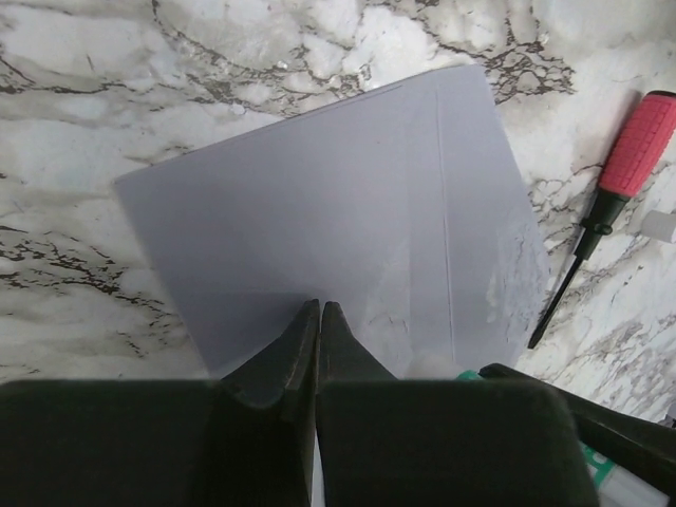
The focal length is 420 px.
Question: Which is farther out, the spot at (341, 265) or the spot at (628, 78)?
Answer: The spot at (628, 78).

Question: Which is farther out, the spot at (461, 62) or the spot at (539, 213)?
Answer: The spot at (539, 213).

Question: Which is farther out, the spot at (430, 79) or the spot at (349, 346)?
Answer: The spot at (430, 79).

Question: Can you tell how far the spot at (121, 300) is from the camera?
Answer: 0.115 m.

